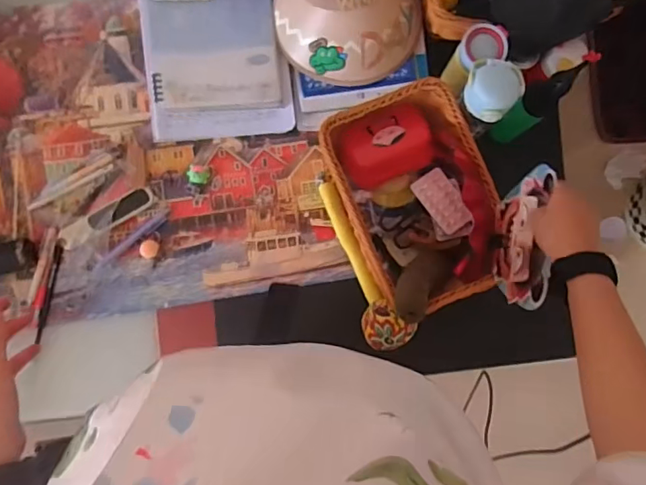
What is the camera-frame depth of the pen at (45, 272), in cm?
77.5
